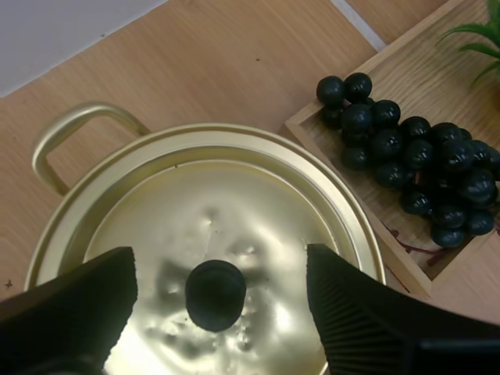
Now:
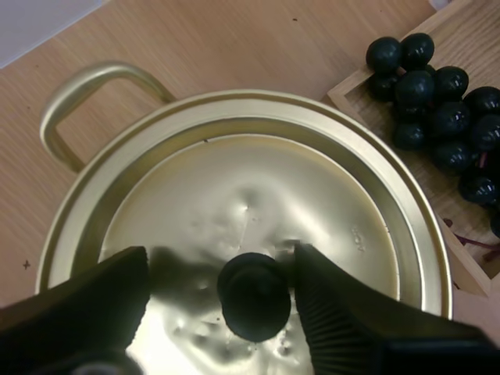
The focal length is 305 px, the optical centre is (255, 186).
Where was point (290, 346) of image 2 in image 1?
[249, 341]
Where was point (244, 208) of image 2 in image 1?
[209, 222]
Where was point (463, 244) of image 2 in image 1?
[408, 251]
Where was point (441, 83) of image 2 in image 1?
[379, 114]
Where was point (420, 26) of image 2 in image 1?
[363, 66]
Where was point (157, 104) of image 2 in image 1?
[134, 136]
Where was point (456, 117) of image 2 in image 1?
[391, 142]
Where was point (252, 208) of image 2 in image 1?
[215, 222]
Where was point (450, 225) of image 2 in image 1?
[396, 235]
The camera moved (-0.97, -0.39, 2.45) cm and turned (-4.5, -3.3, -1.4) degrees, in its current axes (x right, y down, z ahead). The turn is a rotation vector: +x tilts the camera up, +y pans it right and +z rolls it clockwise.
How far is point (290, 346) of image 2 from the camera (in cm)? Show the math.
In image 1: (249, 341)
Lens distortion: small
With the camera's turn undone = (249, 341) rotated by (4.5, 3.3, 1.4) degrees = (263, 312)
Disparity in y = 312 - 346 = -34 px
Pixels from centre = 312 - 186 = 126 px
Depth = (focal length * move down - pixels from centre * move ahead) / disparity = (305 * (-0.39) - 126 * 2.45) / (-34) = (-118.95 - 308.7) / (-34) = -427.65 / (-34) = 12.6 cm
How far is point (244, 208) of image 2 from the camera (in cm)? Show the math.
In image 1: (209, 222)
Lens distortion: small
With the camera's turn undone = (209, 222) rotated by (4.5, 3.3, 1.4) degrees = (226, 197)
Disparity in x = 226 - 244 = -18 px
Pixels from centre = 226 - 255 = -29 px
Depth = (focal length * move right - pixels from centre * move ahead) / disparity = (305 * (-0.97) - (-29) * 2.45) / (-18) = (-295.85 - (-71.05)) / (-18) = -224.8 / (-18) = 12.5 cm
